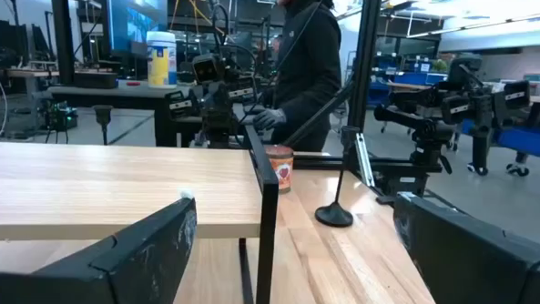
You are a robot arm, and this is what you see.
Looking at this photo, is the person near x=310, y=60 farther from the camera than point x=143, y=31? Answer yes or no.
No.

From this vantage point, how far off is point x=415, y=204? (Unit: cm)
9.5

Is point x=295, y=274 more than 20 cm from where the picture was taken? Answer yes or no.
Yes.

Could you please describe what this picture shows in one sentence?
A gripper's two dark jaws are open over a light wooden tabletop with a raised wooden shelf, a can and a small black stand, while a person in dark clothing stands among robotic equipment in the workspace behind.

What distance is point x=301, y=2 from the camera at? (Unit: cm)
92.0

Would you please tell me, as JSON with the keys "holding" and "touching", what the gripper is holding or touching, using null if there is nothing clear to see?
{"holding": null, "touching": null}

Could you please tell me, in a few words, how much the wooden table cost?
I can't tell from a photo.

